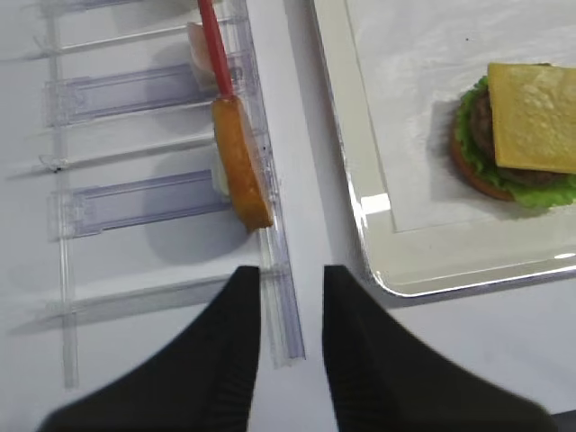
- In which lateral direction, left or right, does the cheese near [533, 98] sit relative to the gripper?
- right
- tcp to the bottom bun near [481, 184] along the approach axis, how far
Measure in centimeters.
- Roughly 21.4 cm ahead of the tips.
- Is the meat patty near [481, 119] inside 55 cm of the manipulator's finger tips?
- yes
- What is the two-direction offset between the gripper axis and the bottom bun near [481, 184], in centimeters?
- Go 14.8 cm right and 4.6 cm down.
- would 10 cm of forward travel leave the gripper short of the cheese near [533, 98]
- yes
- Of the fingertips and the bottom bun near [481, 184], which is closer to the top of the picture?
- The bottom bun near [481, 184] is nearer the top of the picture than the fingertips.
